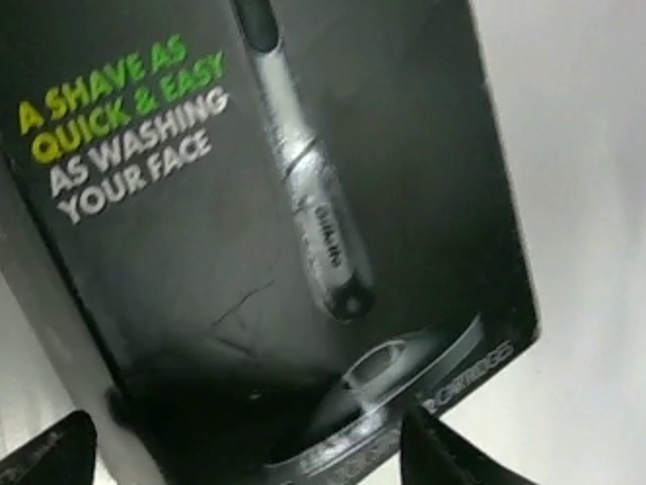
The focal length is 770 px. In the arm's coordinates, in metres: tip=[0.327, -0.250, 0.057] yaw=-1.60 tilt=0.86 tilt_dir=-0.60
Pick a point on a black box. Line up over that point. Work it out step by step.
Black box: pixel (191, 78)
Spot straight below the gripper: (240, 425)
Offset right in the picture ≈ -0.014 m
Offset up in the picture ≈ 0.063 m
Picture right, in the arm's axes = (cos(yaw), sin(yaw)) = (cos(-1.60), sin(-1.60)) = (-0.029, -1.000)
Picture up, in the arm's axes = (-sin(yaw), cos(yaw)) = (1.000, -0.029)
Move = offset right × picture right + offset up × picture up = -0.014 × (-0.029, -1.000) + 0.063 × (1.000, -0.029) = (0.063, 0.012) m
Goal = tip + move = (0.327, -0.250) + (0.063, 0.012) = (0.390, -0.238) m
Length of the move = √(0.063² + 0.012²) = 0.064 m
Lined up before the move (within 0.02 m)? 0.064 ≥ 0.02, so no
